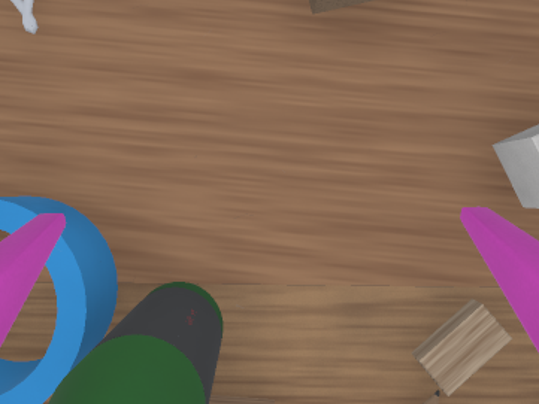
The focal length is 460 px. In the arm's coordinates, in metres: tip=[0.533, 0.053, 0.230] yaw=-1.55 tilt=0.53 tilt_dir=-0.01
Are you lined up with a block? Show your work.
Block: at (462, 346)
Spot straight below the gripper: (257, 203)
Error right in the picture ≈ 0.104 m
Error up in the picture ≈ -0.074 m
Picture right, in the arm's axes = (cos(yaw), sin(yaw)) = (cos(-1.55), sin(-1.55)) = (0.021, -1.000)
Picture up, in the arm's axes = (-sin(yaw), cos(yaw)) = (1.000, 0.021)
Move = error right * picture right + error up * picture up = 0.104 * (0.021, -1.000) + (-0.074) * (1.000, 0.021) = (-0.072, -0.106) m
Goal = tip + move = (0.533, 0.053) + (-0.072, -0.106) = (0.461, -0.053) m
Length of the move = sqrt((-0.072)^2 + (-0.106)^2) = 0.128 m
Lined up (within 0.02 m)? 0.128 >= 0.02, so no
